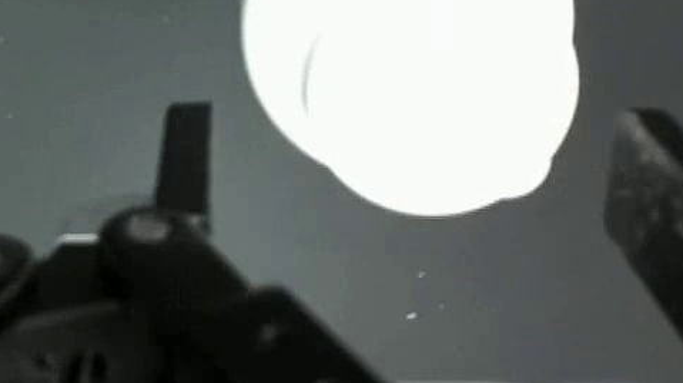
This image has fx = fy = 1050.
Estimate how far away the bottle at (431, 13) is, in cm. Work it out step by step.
Real size ≈ 5.3 cm
Edges: (240, 24), (575, 5)
Size in pixels = √((575 − 240)² + (24 − 5)²) = 336 px
Distance from the camera = focal length × real size / size in pixels = 1050 × 5.3 / 336 = 16.6 cm
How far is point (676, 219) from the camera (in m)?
0.14
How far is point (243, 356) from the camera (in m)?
0.09
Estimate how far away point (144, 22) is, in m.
0.25
